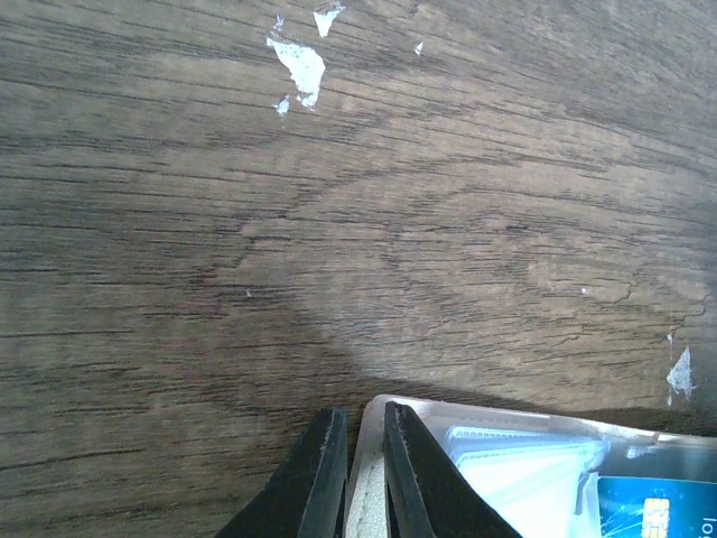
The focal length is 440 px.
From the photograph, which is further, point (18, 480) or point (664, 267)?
point (664, 267)

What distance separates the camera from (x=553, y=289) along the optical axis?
12.9 centimetres

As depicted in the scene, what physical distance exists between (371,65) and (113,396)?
0.090 metres

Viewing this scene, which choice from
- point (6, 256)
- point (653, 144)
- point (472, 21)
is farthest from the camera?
point (653, 144)

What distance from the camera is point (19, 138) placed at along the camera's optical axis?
0.244 ft

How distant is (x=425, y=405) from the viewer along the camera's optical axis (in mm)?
108

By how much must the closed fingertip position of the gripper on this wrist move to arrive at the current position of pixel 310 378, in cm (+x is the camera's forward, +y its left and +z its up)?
(0.1, 1.2, 1.2)

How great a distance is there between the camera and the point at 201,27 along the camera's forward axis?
0.287ft

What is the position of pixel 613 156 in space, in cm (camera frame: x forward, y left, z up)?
(14.2, -8.2, 3.8)

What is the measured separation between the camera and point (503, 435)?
4.50 inches

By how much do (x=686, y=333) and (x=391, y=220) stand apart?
5.03 inches

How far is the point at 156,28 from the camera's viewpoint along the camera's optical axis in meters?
0.084

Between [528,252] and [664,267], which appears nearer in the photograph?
[528,252]

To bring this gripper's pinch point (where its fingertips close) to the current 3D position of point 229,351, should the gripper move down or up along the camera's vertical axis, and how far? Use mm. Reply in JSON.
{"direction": "up", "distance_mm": 19}

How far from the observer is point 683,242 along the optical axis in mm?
159

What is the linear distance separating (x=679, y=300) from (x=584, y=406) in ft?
0.197

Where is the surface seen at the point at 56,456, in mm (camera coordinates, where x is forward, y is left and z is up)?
(76, 54, -32)

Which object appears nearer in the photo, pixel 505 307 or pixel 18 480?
pixel 18 480

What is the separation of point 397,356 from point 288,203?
4.4cm

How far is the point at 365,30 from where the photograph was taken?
0.104 m

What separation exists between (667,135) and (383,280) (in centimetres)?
12.6

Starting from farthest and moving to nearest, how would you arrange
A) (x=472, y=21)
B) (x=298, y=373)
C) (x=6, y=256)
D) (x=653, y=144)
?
(x=653, y=144) → (x=472, y=21) → (x=298, y=373) → (x=6, y=256)

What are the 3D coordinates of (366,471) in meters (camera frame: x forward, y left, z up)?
(0.101, -0.001, -0.046)

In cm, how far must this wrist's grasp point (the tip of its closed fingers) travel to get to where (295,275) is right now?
3.7

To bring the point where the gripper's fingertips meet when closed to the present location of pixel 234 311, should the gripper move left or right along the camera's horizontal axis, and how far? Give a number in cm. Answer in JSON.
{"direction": "left", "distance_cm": 2.7}

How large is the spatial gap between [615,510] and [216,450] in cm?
11.0

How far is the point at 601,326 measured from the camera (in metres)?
0.138
